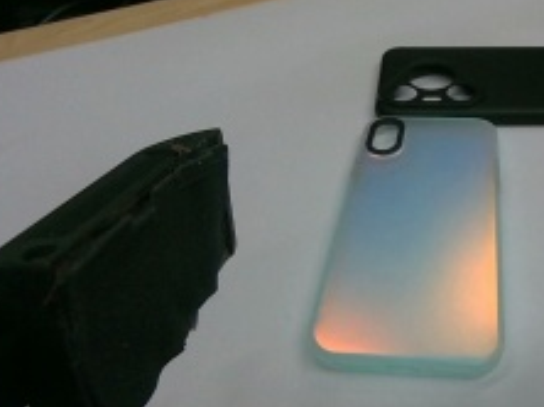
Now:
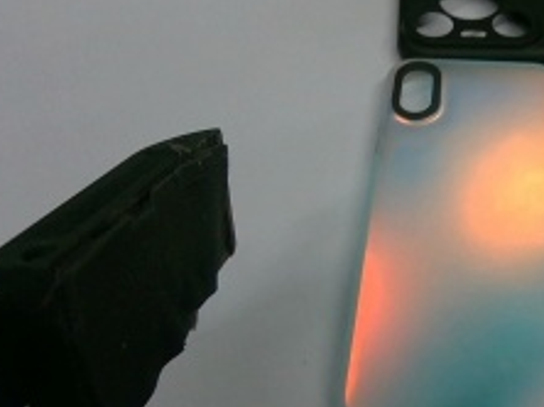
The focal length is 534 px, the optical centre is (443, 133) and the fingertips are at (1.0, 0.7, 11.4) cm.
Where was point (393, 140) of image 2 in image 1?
[365, 170]
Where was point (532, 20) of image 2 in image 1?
[478, 89]
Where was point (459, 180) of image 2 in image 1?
[414, 195]
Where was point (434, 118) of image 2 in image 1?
[398, 153]
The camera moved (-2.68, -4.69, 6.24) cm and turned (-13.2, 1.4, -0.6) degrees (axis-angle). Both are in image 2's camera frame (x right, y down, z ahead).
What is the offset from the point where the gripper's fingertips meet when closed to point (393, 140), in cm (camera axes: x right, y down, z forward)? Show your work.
Same point in image 1: (365, 170)
Lens distortion: small
Corrected for the turn = (365, 170) rotated by (13.2, -1.4, 0.6) degrees = (351, 45)
Shift in y = 45 - 140 = -95 px
Pixels from centre = 45 - 133 = -88 px
Depth = (focal length · move down - pixels from centre · move ahead) / shift = (534 · (-4.69) - (-88) · 6.24) / (-95) = (-2504.46 - (-549.12)) / (-95) = -1955.34 / (-95) = 20.6 cm
Right of the camera = (x - centre x) · depth / focal length = (393 - 443) · 20.6 / 534 = -1.9 cm
Down from the camera = (y - centre y) · depth / focal length = (140 - 133) · 20.6 / 534 = 0.3 cm
From the fingertips = (right, down, depth) - fingertips = (-1.9, 0.3, 20.6) - (1.0, 0.7, 11.4) = (-2.9, -0.4, 9.2) cm
Between the fingers? no
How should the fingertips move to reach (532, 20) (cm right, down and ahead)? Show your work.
Same point in image 1: (478, 89)
Lens distortion: small
Corrected for the turn = (478, 89) rotated by (13.2, -1.4, 0.6) degrees = (467, -39)
Shift in x = 467 - 532 = -65 px
Pixels from centre = 467 - 443 = 24 px
Depth = (focal length · move right - pixels from centre · move ahead) / shift = (534 · (-2.68) - 24 · 6.24) / (-65) = (-1431.12 - 149.76) / (-65) = -1580.88 / (-65) = 24.3 cm
Right of the camera = (x - centre x) · depth / focal length = (532 - 443) · 24.3 / 534 = 4.1 cm
Down from the camera = (y - centre y) · depth / focal length = (20 - 133) · 24.3 / 534 = -5.1 cm
From the fingertips = (right, down, depth) - fingertips = (4.1, -5.1, 24.3) - (1.0, 0.7, 11.4) = (3.1, -5.8, 12.9) cm
Between the fingers? no
